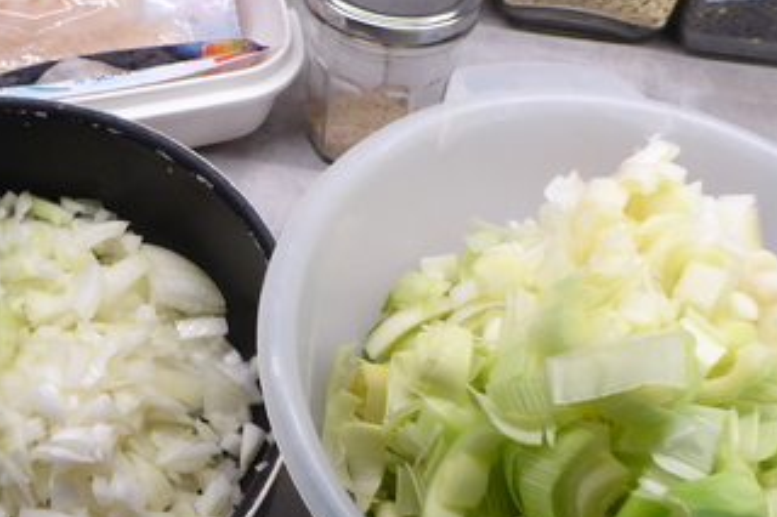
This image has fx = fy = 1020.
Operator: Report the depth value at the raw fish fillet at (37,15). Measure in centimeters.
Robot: 49.7 cm
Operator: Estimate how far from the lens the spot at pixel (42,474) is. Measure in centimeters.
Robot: 39.0 cm
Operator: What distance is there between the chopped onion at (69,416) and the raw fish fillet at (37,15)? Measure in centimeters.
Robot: 22.2 cm
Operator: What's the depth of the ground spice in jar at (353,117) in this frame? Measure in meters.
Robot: 0.497 m
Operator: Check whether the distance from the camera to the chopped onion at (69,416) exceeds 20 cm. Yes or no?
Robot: Yes
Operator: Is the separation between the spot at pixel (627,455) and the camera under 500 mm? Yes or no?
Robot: Yes
